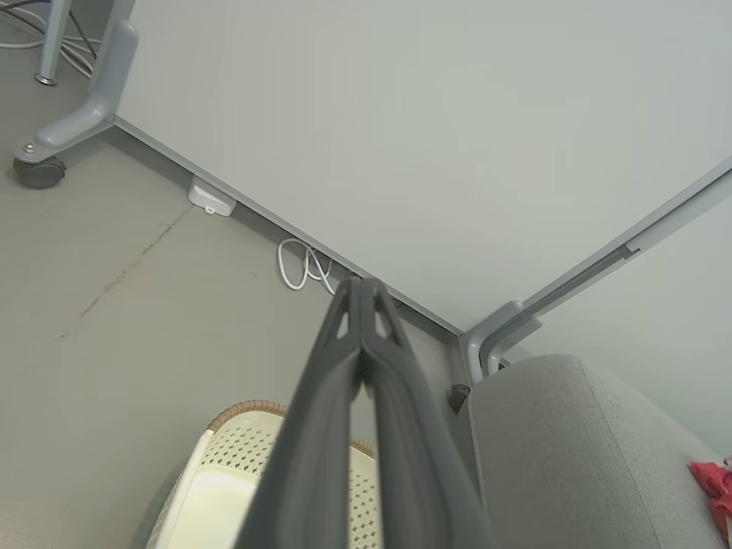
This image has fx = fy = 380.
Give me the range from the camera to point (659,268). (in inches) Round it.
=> About 31 inches.
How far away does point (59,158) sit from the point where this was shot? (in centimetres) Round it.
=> 63 centimetres from the camera.
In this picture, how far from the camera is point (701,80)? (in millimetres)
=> I'd say 565 millimetres.
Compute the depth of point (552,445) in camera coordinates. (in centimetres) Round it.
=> Its depth is about 54 centimetres.
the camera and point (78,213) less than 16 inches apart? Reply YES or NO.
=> NO
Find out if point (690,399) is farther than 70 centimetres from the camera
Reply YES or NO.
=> YES
